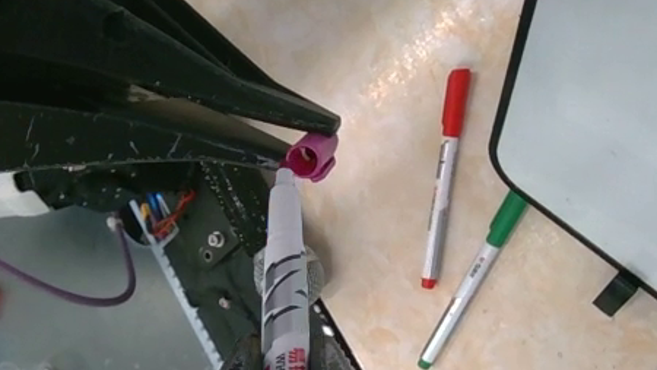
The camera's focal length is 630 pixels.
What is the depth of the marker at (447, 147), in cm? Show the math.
True span ≈ 13.9 cm
Edge pixels: (426, 287), (460, 69)
Span in the image = sqrt((460 - 426)^2 + (287 - 69)^2) = 221 px
Depth = focal length * true span / span in the image = 630 * 13.9 / 221 = 39.6 cm
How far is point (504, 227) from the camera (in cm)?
38.4
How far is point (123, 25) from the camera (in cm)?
16.8
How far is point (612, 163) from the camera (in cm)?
28.8
